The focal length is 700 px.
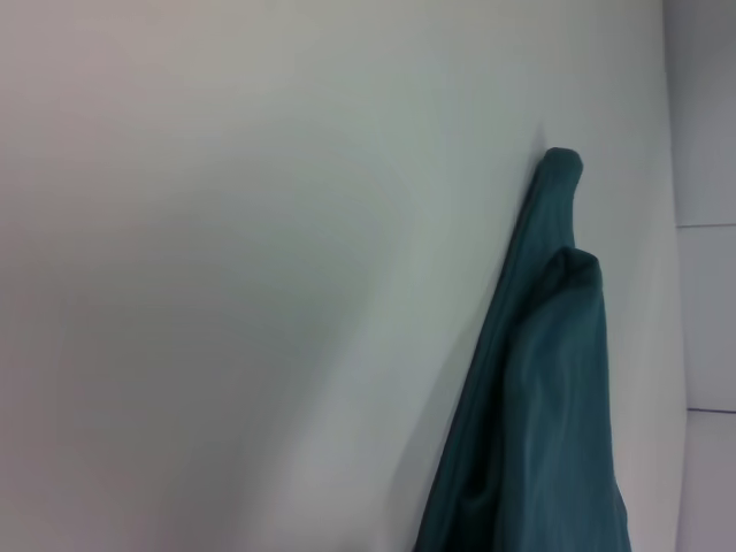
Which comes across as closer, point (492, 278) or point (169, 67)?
point (169, 67)

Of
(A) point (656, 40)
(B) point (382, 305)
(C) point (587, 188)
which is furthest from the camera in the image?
(A) point (656, 40)

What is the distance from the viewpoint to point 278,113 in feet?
0.483

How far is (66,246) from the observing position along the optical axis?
101 millimetres

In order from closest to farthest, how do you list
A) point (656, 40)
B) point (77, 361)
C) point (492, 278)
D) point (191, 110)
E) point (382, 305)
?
1. point (77, 361)
2. point (191, 110)
3. point (382, 305)
4. point (492, 278)
5. point (656, 40)

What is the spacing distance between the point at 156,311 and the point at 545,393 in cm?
18.2

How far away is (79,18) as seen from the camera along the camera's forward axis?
103 millimetres

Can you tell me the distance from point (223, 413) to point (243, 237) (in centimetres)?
3.4

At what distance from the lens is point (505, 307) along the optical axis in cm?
27.4

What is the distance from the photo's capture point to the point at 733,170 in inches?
36.49

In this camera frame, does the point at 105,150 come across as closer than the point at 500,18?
Yes

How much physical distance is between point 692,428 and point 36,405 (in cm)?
125.5

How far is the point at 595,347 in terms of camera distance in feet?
0.986

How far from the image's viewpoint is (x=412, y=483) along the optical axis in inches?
8.22

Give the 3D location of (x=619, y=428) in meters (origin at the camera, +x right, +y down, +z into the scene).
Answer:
(0.206, 0.118, 0.561)

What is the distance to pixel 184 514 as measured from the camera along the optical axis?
0.123m

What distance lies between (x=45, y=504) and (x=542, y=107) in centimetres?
30.3

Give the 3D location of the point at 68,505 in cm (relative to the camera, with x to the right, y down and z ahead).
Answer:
(-4.2, 3.2, 10.2)

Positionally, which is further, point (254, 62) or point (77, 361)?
point (254, 62)

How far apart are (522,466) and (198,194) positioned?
160 mm

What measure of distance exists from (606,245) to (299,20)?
0.404m

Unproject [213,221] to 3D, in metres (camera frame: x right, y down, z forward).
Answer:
(-0.027, -0.011, 0.129)

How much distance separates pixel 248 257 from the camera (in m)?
0.138
